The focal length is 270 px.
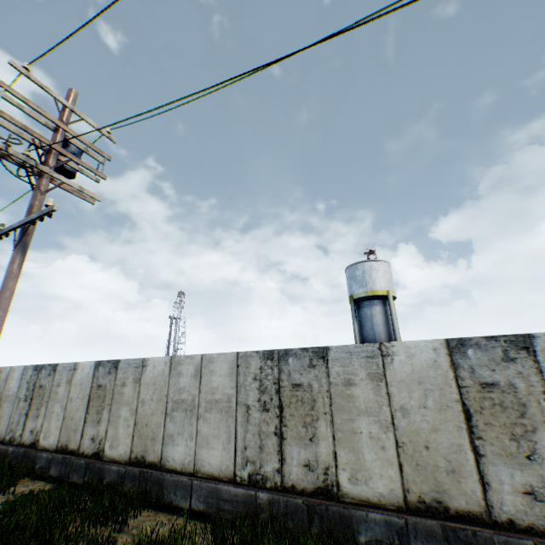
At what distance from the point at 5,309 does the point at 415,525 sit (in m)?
8.19

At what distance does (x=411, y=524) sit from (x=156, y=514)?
5.91 metres

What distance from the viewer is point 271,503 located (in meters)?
5.86

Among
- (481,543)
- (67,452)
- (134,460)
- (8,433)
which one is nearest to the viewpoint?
(481,543)

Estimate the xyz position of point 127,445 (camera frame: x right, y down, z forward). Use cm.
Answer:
(-432, 516, 811)

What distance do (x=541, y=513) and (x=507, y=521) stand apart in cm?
50

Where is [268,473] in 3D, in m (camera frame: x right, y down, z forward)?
(-0.09, 4.51, 6.10)

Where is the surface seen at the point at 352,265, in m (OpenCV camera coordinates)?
(7.32, -0.67, 25.06)

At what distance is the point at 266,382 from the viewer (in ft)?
22.3

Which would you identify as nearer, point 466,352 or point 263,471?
point 466,352

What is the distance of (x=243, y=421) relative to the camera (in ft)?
22.1

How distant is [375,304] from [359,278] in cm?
258

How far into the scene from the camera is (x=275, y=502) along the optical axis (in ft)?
19.1

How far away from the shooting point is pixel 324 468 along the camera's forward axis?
564 centimetres

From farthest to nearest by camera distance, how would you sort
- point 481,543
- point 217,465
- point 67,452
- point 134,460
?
point 67,452
point 134,460
point 217,465
point 481,543

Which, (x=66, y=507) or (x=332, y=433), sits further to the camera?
(x=66, y=507)

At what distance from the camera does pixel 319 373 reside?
20.6ft

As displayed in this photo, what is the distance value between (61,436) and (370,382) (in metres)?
10.7

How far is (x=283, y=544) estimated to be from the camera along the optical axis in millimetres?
4324

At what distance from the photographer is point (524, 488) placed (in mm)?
4324

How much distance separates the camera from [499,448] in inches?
181

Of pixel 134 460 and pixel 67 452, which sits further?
pixel 67 452

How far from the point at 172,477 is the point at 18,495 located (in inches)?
181
